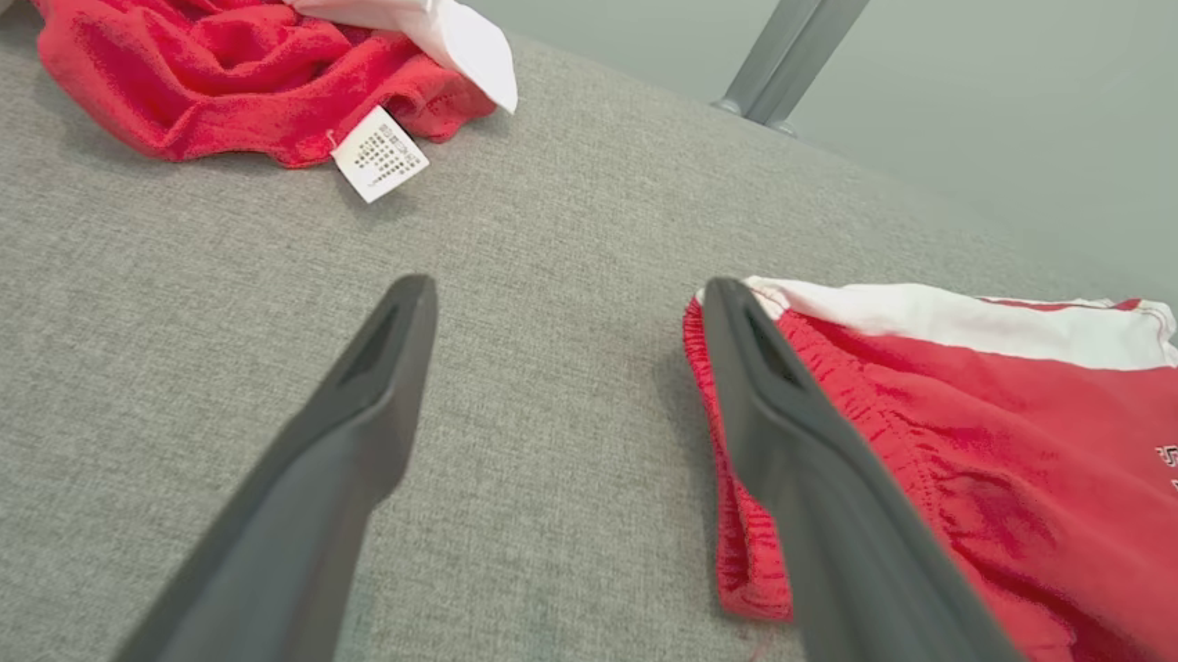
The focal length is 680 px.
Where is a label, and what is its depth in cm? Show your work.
Pixel: (379, 157)
Endpoints: (349, 179), (406, 133)
Span in the image = sqrt((406 - 349)^2 + (179 - 133)^2) = 73 px
Real span: about 2.5 cm
Depth = focal length * real span / span in the image = 680 * 2.5 / 73 = 23.3 cm
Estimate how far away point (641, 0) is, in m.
0.663
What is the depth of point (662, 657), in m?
0.172
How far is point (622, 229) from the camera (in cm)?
28.1
